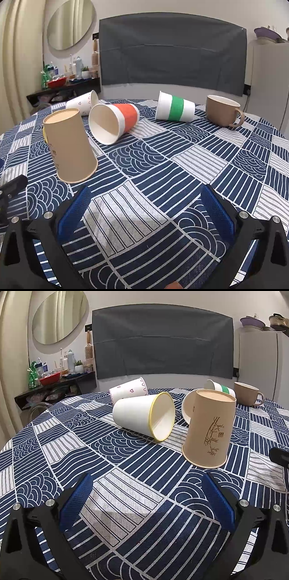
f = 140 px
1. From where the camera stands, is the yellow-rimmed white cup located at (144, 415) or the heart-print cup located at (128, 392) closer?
The yellow-rimmed white cup.
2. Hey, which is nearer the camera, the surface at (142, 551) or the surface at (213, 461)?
The surface at (142, 551).
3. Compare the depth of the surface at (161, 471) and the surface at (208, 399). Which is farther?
The surface at (161, 471).
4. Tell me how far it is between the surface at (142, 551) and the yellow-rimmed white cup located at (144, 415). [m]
Roughly 0.160 meters.
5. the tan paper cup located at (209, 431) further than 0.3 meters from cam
No.
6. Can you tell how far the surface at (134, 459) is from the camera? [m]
Roughly 0.184 meters.
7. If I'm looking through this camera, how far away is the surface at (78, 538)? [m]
Roughly 0.088 meters.
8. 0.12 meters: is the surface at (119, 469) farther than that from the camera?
Yes.
